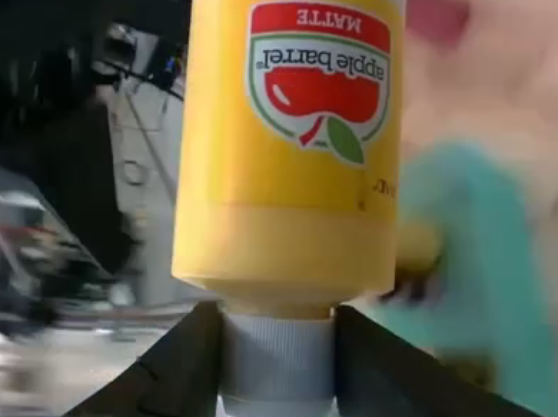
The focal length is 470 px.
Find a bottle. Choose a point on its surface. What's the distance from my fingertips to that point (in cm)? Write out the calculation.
Where the fingertips would meet: at (274, 324), depth ~ 11.0 cm
Bottle: at (289, 160), depth ~ 8.6 cm
Forward = object depth - fingertip depth = 8.6 - 11.0 = -2.4 cm
Right of the fingertips ~ 0.1 cm
Down from the fingertips ~ -3.4 cm
Distance = sqrt(forward**2 + right**2 + down**2) = sqrt((-2.4)**2 + 0.1**2 + (-3.4)**2) = 4.2 cm
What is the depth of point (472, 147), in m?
0.395
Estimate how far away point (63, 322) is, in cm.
47.3
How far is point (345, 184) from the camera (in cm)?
8.7
